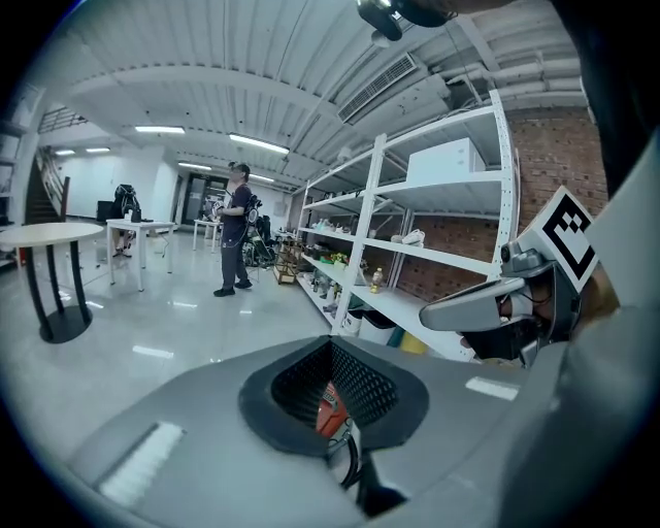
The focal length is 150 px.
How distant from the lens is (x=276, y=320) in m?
1.571

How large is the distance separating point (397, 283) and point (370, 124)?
2.071 m

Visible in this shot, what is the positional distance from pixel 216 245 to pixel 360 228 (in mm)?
4656

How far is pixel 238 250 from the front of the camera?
5.800 feet

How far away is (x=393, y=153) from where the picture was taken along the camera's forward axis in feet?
3.874

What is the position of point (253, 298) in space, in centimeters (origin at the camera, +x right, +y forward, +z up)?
(-99.0, 188.4, -48.6)

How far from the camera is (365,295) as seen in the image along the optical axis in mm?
1156

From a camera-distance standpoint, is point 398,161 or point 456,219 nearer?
point 456,219

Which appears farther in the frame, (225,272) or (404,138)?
(225,272)

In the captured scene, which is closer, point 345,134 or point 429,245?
point 429,245

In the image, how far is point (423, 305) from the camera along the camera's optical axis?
1.172 metres

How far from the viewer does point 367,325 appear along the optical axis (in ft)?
3.451

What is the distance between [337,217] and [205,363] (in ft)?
9.384

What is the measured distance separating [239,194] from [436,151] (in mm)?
1839

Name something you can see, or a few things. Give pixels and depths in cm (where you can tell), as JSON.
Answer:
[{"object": "person", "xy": [235, 233], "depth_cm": 162.8}, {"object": "red vacuum cleaner", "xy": [330, 414]}]

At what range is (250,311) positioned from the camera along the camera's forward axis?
157.7 centimetres

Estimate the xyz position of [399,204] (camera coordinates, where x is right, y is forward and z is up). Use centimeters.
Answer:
(66.5, 136.5, 53.8)

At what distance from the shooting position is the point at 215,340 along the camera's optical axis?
1.013m
